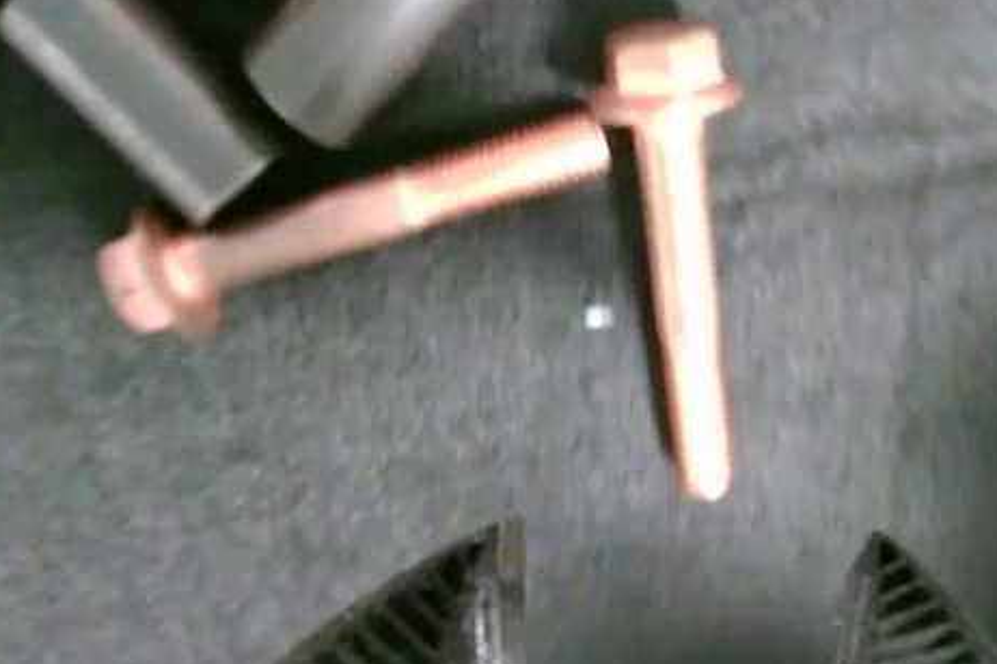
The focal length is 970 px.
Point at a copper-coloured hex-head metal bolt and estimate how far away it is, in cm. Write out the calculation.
Position in the image: (167, 279)
Opposite edges: (105, 289), (607, 171)
Span in the image = √((607 − 105)² + (289 − 171)²) = 516 px
True span ≈ 7.6 cm
Depth = focal length × true span ÷ span in the image = 970 × 7.6 ÷ 516 = 14.3 cm
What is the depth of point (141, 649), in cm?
18.9
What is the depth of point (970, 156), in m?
0.14
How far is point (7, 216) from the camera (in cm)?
15.3
